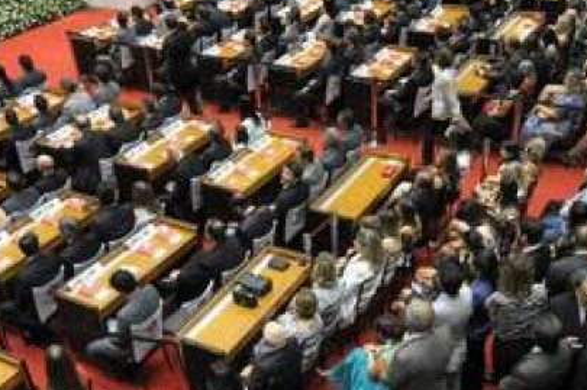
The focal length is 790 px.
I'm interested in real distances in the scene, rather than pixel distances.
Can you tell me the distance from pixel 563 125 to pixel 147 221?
5.26 meters

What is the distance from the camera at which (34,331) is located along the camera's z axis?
766cm

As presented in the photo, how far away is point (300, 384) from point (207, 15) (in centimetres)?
864

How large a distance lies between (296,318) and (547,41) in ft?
23.2

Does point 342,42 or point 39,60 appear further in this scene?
point 39,60

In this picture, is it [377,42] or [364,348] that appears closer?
[364,348]

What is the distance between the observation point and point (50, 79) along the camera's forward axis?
14430 millimetres

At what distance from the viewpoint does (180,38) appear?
12.2 metres

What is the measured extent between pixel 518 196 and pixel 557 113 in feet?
9.48

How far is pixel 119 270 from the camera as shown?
289 inches

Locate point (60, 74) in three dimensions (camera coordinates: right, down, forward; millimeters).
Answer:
(-4254, -2170, 14740)

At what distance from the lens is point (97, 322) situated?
7068mm

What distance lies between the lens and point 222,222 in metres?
8.72

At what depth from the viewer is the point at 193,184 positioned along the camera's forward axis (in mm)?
9102

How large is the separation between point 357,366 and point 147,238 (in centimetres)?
286

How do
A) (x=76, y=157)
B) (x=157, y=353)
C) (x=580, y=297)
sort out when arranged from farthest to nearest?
(x=76, y=157)
(x=157, y=353)
(x=580, y=297)

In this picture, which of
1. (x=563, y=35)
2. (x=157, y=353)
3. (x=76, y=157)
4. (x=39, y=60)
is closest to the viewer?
(x=157, y=353)

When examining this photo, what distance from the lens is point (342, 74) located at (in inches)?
452

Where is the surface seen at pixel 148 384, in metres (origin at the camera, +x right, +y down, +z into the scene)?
(-1.36, 1.78, 7.29)

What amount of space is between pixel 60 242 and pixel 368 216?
10.3 feet

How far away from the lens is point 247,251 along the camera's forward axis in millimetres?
7792

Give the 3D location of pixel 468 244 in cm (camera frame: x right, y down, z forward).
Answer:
(150, 43, 678)
